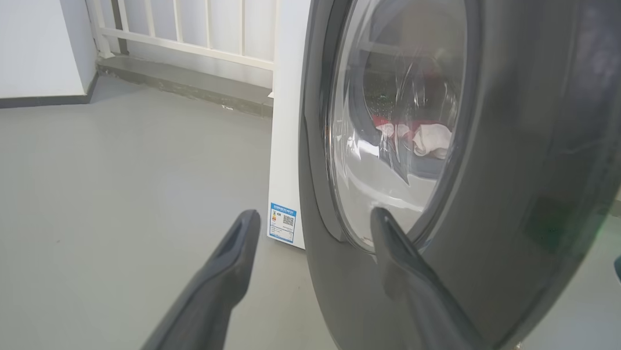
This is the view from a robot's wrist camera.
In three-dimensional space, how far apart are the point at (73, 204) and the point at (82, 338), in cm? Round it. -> 43
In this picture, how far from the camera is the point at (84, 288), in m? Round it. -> 0.57
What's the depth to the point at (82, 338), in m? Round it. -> 0.49
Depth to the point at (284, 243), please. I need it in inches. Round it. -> 30
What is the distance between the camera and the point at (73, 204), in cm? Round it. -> 77
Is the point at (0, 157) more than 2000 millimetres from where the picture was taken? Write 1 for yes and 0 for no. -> 0
